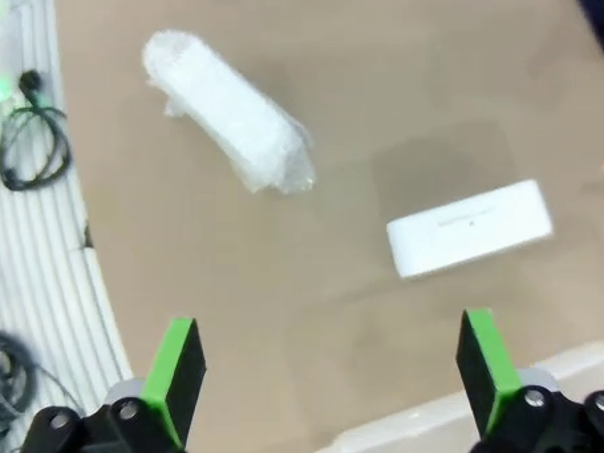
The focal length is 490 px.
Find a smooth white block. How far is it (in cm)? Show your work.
Location: (433, 239)
Edge pixels: (460, 201), (477, 257)
Size in pixels = sqrt((477 - 460)^2 + (257 - 201)^2) = 59 px
Real size: about 4.7 cm
Distance from the camera = focal length * real size / size in pixels = 490 * 4.7 / 59 = 39.0 cm
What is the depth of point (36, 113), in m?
0.658
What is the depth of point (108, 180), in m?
0.506
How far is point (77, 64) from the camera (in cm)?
53.2
